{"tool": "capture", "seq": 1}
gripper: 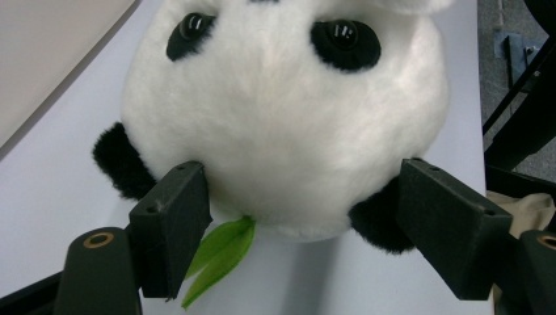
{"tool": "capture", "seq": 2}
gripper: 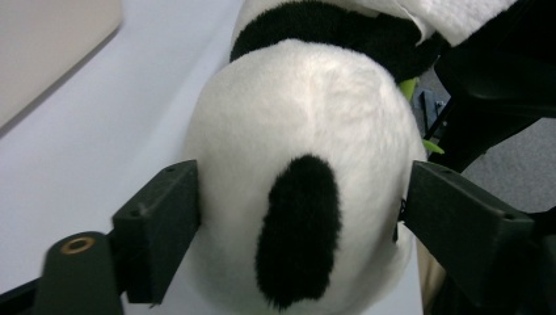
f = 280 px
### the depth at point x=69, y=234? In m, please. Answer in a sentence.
That's 0.174 meters.

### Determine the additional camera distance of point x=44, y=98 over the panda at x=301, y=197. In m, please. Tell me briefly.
Something like 0.129 meters.

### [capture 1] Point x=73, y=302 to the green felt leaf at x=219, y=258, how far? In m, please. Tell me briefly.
Around 0.060 meters.

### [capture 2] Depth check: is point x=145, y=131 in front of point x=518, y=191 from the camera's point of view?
Yes

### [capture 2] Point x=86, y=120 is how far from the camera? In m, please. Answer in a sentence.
That's 0.220 meters.

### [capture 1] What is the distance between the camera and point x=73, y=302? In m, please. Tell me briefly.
About 0.046 meters from the camera.

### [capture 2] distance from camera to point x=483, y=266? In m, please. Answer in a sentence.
It's about 0.066 meters away.

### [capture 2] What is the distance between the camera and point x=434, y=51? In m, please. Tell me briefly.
0.160 meters or so.

